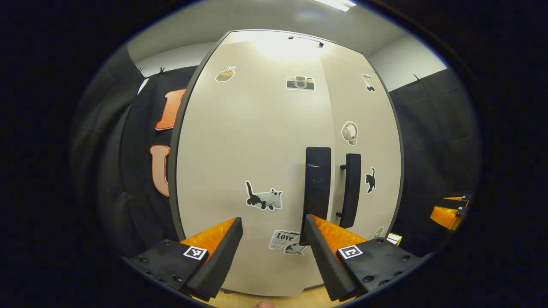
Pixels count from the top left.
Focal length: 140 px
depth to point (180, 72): 65.8 centimeters
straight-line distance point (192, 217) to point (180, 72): 110.0 centimeters
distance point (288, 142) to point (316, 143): 4.7 centimeters
